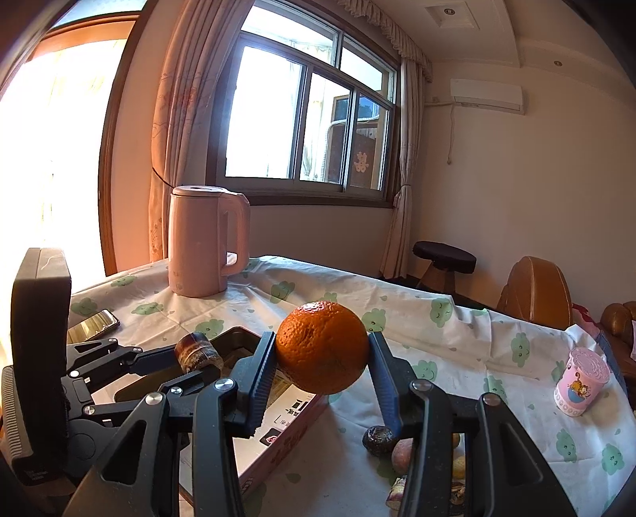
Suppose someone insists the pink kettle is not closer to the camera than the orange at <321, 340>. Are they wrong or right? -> right
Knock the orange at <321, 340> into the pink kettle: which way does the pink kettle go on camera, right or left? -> left
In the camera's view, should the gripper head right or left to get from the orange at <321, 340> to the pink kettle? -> left
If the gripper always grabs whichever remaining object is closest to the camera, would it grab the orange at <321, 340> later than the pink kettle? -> no
